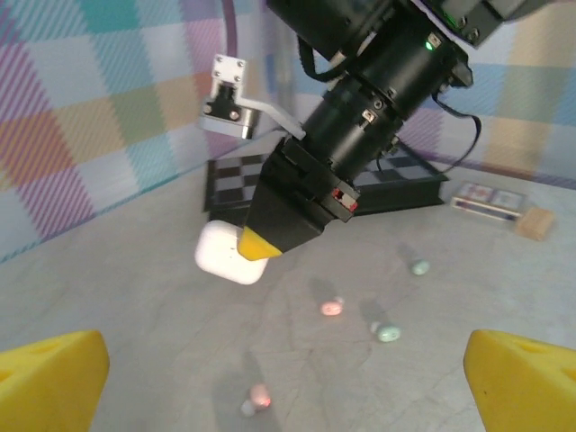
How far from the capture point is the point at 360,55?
23.8 cm

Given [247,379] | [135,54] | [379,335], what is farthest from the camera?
[135,54]

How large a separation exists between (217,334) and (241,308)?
40mm

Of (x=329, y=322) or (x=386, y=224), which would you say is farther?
(x=386, y=224)

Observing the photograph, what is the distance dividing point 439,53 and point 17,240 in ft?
1.93

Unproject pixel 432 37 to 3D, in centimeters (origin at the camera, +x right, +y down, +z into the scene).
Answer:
(9.3, -11.1, 21.7)

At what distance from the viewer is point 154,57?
1.996 ft

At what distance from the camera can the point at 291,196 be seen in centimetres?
25.2

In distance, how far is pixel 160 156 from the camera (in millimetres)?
671

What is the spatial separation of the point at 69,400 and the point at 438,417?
280mm

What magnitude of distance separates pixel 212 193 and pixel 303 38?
32.0cm

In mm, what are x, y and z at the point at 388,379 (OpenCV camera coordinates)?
(90, 139, 301)

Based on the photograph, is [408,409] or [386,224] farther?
[386,224]

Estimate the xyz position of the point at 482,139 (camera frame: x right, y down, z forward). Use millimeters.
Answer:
(380, -149, 667)

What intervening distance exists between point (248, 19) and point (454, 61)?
647 mm

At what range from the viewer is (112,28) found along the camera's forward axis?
0.54 metres

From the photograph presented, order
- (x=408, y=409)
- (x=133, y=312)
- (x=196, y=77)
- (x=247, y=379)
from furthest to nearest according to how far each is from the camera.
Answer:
(x=196, y=77) > (x=133, y=312) > (x=247, y=379) > (x=408, y=409)

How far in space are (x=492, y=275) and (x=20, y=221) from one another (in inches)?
25.06

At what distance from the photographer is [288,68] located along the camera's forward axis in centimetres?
84.5

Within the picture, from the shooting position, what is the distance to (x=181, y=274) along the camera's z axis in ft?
1.43

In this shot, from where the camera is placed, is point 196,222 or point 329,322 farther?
point 196,222

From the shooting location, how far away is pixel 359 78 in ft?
0.76

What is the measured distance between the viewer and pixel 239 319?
0.37 metres
